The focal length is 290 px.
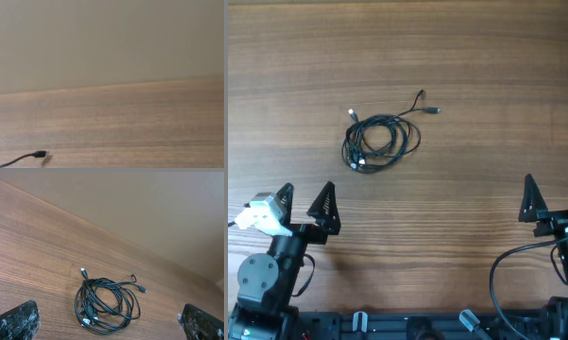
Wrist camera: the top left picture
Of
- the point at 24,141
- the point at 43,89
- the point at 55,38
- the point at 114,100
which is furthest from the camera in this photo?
the point at 43,89

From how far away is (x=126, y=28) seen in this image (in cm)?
59.9

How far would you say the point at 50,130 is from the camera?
20.78 inches

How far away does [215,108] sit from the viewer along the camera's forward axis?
48.5 cm

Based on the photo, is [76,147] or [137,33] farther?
[137,33]

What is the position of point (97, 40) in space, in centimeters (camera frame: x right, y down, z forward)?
(-3.0, -9.2, 62.6)

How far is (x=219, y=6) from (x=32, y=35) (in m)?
0.39

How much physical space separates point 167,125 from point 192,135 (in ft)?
0.17

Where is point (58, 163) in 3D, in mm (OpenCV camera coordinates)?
(-77, 116, 433)

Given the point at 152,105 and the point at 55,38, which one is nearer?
the point at 152,105

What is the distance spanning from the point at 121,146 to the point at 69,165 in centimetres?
7.9

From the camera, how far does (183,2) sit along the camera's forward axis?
549mm

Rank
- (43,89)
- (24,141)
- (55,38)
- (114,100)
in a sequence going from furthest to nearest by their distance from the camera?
(43,89) → (55,38) → (114,100) → (24,141)

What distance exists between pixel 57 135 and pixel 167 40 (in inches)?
11.17

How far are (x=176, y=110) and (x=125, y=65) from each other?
0.590ft

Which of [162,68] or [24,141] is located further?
[162,68]

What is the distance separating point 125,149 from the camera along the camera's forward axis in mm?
430

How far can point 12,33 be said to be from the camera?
2.180 ft

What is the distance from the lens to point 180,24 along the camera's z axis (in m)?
0.57

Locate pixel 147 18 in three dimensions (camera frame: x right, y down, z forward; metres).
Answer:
(0.072, -0.130, 0.580)

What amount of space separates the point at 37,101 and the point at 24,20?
17.6cm

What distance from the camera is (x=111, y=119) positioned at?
0.52 metres

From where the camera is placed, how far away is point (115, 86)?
0.65 metres
